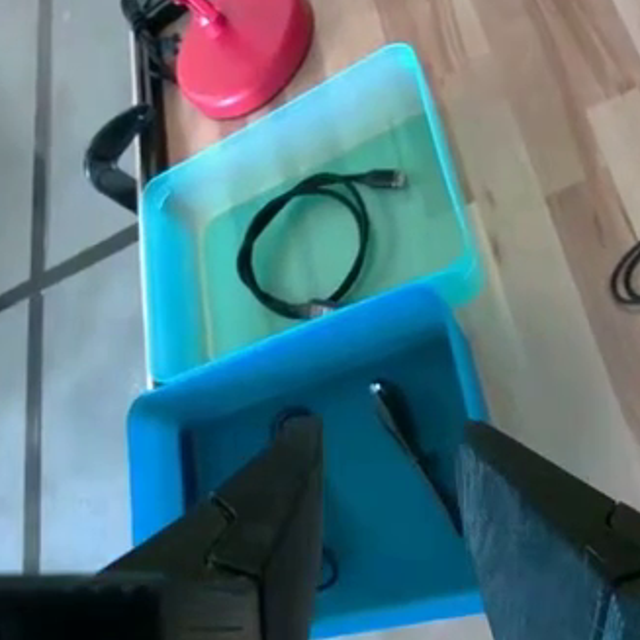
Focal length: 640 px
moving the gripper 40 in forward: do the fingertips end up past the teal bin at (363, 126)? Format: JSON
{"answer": true}

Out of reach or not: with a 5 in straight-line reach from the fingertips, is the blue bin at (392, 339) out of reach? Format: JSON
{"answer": true}

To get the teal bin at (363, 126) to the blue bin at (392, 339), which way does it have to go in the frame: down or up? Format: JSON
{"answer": "down"}

